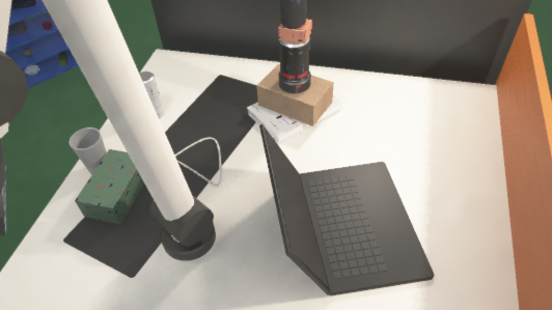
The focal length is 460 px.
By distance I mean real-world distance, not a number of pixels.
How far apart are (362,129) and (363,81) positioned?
205 millimetres

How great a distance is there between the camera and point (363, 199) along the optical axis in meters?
1.060

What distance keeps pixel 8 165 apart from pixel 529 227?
7.827 feet

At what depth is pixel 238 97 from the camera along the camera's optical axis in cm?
134.4

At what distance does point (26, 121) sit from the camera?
257.8 centimetres

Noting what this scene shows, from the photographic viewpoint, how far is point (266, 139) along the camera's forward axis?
0.954 m

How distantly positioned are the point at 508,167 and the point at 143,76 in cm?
94.0

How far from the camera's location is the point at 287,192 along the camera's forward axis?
0.930 metres

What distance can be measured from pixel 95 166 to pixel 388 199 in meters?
0.713

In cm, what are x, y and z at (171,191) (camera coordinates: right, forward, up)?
(-19.2, 83.0, -6.7)

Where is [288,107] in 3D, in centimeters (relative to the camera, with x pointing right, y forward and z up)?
(3.4, 121.6, 12.6)

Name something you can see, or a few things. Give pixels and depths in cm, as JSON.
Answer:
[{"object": "box", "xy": [296, 33], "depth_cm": 108.4}]

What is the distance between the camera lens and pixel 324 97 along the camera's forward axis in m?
1.206

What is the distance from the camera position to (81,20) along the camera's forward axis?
546mm

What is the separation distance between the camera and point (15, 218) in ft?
6.919
